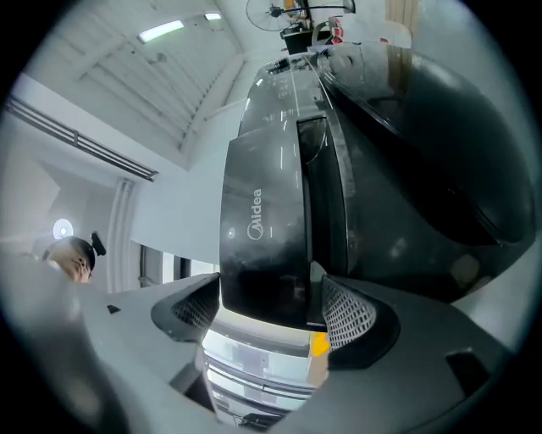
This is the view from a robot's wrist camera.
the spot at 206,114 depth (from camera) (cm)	193
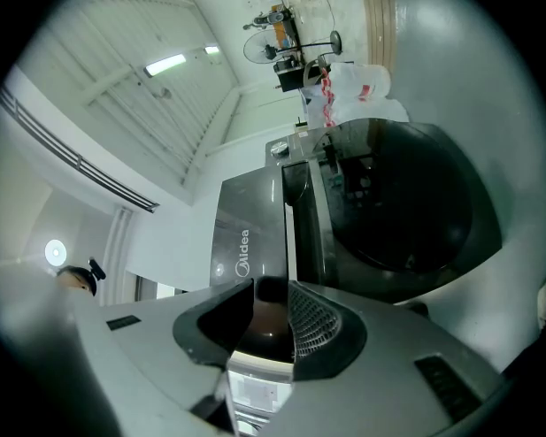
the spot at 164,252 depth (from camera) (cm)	174
